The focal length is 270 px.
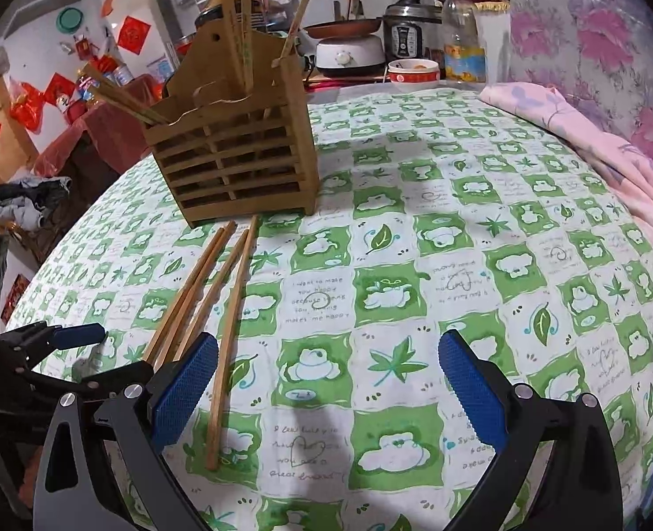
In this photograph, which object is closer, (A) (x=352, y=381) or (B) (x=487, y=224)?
(A) (x=352, y=381)

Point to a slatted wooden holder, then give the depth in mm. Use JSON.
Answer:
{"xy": [236, 160], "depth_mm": 214}

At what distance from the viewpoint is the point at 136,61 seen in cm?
145.2

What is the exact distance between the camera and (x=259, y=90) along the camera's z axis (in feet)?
0.543

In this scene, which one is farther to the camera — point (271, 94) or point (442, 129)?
point (442, 129)

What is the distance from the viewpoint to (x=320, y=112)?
0.455m

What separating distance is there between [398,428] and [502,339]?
0.078 metres

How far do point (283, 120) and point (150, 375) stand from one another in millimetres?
204

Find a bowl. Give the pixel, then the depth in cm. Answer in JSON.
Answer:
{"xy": [413, 74], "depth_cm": 45.1}

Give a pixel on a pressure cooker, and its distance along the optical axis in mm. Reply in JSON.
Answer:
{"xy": [408, 32], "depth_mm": 545}

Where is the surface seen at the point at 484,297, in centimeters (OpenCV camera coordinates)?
(9.9, 2.0, 15.0)

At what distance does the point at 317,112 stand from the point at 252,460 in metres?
0.528

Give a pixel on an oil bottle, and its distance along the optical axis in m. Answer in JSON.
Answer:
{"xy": [460, 41], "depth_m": 0.408}

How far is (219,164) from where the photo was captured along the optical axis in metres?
0.213

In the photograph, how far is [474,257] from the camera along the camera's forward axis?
6.73 inches

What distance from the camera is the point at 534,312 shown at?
0.132 m

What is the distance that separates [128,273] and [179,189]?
0.354ft

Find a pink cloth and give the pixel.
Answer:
(593, 142)

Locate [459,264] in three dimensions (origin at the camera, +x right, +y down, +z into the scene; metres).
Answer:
(0.091, 0.000, 0.170)

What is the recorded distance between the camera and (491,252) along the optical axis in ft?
0.559

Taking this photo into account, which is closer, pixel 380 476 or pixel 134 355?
pixel 380 476

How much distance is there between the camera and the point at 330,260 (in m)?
0.196
